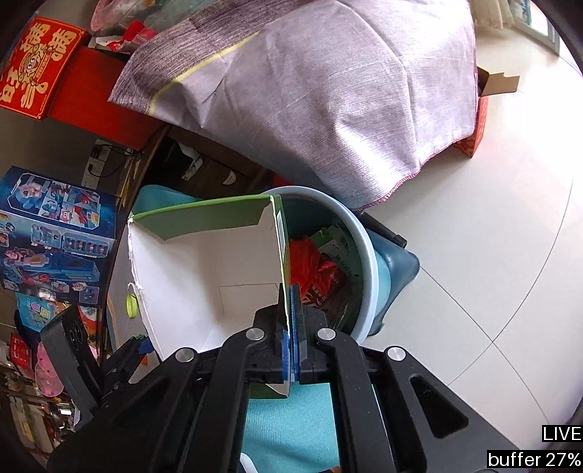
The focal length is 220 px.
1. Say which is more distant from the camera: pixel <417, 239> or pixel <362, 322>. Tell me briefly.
Pixel <417, 239>, by depth.
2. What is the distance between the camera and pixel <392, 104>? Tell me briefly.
Roughly 7.8 inches from the viewpoint.
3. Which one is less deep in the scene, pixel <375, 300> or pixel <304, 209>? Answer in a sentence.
Pixel <375, 300> is closest.
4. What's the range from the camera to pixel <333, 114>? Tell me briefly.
8.3 inches.
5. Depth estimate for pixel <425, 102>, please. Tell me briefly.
About 8.3 inches from the camera.
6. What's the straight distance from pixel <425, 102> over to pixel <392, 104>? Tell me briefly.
Close to 2.7 inches.
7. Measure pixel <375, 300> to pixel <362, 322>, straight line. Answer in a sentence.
The distance is about 0.9 inches.
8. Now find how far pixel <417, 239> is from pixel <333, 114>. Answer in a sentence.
They're about 18.8 inches apart.
